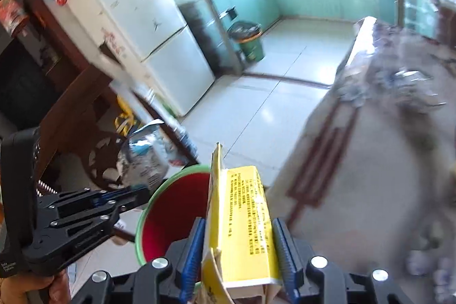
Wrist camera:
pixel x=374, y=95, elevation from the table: 0.0 cm.
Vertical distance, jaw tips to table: 11.0 cm.
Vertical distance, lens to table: 23.2 cm.
